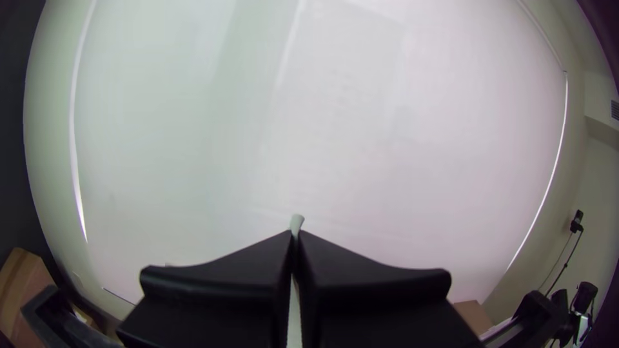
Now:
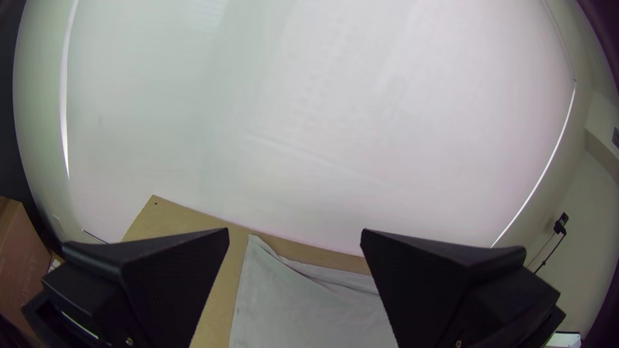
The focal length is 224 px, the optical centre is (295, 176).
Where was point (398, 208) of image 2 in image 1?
[402, 257]
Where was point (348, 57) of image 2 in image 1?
[331, 126]
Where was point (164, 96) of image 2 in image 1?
[168, 177]
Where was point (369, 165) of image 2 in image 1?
[366, 224]
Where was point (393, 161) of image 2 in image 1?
[389, 216]
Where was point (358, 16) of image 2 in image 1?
[335, 82]
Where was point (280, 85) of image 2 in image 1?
[270, 163]
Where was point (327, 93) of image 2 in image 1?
[316, 165]
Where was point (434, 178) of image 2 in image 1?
[434, 222]
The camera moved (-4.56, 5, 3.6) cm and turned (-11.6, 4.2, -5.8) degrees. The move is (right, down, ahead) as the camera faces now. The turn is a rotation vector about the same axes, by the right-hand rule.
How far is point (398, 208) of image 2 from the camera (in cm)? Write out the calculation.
Same point in image 1: (402, 257)
Lens distortion: too large to triangulate
Estimated depth ≈ 56.9 cm
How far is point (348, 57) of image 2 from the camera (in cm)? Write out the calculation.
Same point in image 1: (331, 126)
Lens distortion: too large to triangulate
Estimated depth ≈ 37.2 cm
